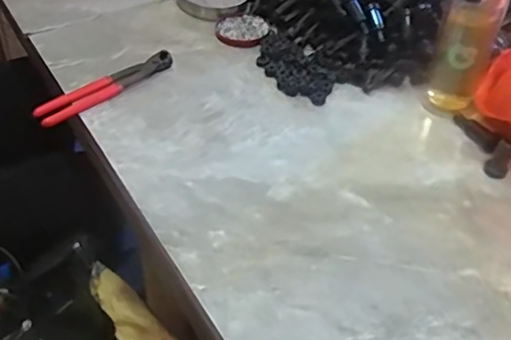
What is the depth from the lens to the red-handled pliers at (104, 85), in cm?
79.2
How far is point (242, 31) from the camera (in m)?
0.907
